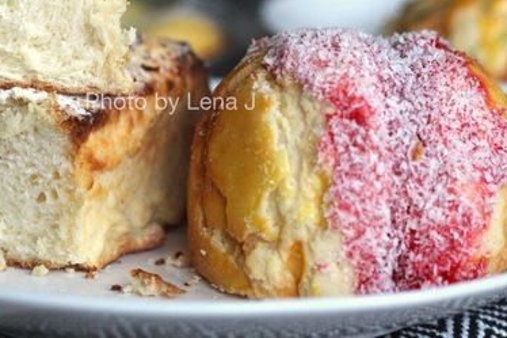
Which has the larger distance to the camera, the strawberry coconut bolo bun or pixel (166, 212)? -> pixel (166, 212)
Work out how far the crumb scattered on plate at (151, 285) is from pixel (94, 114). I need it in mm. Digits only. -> 52
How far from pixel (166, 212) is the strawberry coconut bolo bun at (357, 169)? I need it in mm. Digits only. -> 92
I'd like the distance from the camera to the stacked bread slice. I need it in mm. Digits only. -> 494
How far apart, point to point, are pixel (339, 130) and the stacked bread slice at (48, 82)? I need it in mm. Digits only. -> 91
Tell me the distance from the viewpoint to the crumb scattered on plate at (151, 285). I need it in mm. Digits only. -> 484
